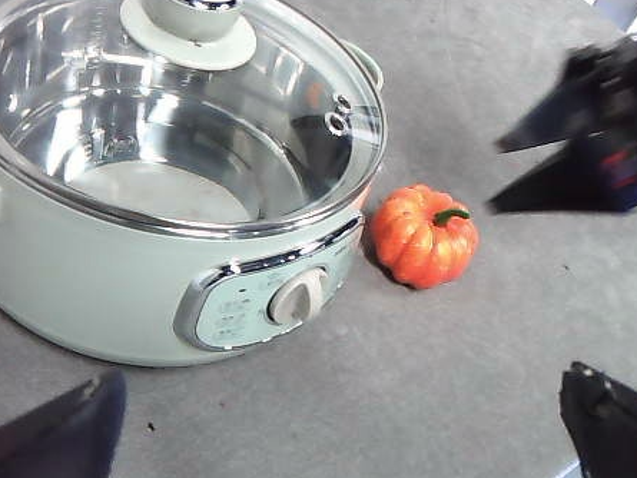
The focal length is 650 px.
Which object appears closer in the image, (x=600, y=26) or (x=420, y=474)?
(x=420, y=474)

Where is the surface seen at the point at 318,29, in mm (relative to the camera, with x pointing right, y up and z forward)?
(0, 144, 453)

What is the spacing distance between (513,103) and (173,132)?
1.417ft

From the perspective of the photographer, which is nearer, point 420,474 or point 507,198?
point 420,474

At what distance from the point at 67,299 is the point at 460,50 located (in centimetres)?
60.8

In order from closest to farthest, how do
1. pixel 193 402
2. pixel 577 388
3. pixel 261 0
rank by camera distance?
pixel 577 388, pixel 193 402, pixel 261 0

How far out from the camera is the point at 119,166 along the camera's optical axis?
481 millimetres

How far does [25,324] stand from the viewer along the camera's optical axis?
36.7cm

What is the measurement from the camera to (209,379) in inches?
15.94

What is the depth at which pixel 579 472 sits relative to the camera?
0.43 metres

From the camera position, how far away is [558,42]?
0.90 m

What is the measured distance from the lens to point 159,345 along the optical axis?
0.36 metres

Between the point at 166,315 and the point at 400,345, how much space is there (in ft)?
0.63

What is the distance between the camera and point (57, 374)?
38.3 centimetres

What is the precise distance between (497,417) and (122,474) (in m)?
0.25

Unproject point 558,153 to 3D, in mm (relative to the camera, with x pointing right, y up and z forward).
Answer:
(159, 56, 425)

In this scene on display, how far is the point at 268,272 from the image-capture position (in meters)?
0.33

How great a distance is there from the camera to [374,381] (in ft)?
1.44

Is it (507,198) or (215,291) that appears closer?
(215,291)

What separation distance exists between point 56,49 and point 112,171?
98 millimetres

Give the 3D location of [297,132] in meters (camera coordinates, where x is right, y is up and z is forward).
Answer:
(-0.015, 0.076, 0.467)

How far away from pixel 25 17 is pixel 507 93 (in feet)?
1.79

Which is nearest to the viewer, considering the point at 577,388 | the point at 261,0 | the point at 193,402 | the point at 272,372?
the point at 577,388
